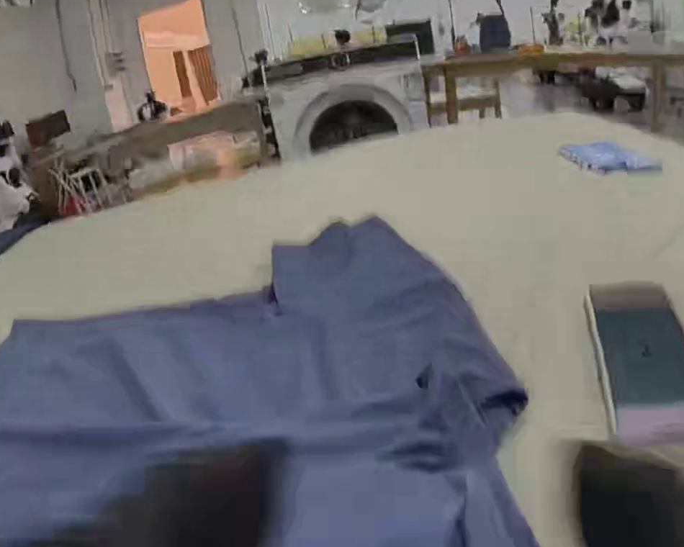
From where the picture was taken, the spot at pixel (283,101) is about 1.5 metres away.
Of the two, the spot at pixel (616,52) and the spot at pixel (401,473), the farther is the spot at pixel (616,52).
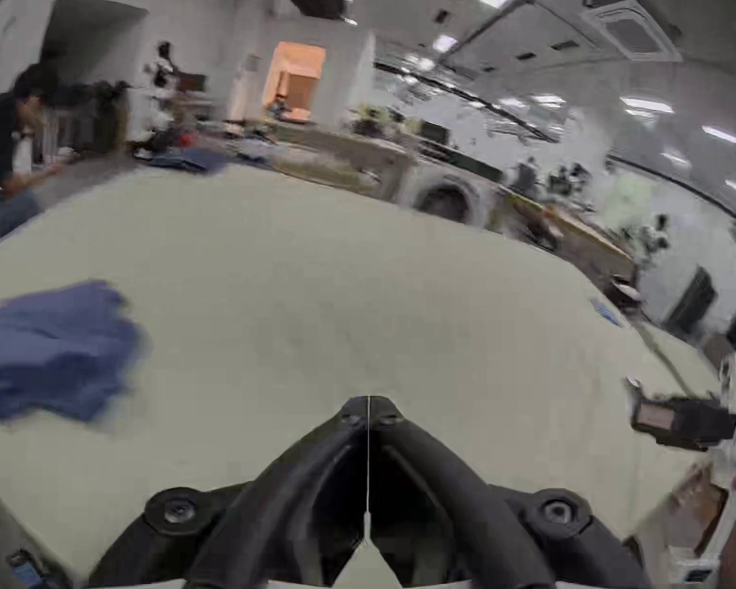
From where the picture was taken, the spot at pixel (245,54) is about 3.7 metres away.
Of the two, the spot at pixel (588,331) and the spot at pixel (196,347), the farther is the spot at pixel (588,331).
